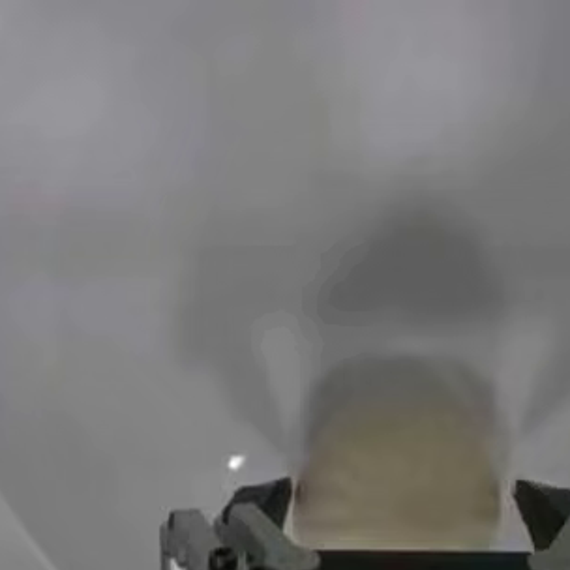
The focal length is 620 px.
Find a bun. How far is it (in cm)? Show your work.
Pixel: (394, 460)
Edge pixels: (304, 454), (505, 454)
Apparent span = 505 - 304 = 201 px
Physical span ≈ 8.5 cm
Distance from the camera = focal length × physical span / apparent span = 620 × 8.5 / 201 = 26.2 cm
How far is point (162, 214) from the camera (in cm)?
24.2
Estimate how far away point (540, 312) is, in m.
0.258
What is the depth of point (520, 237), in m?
0.256
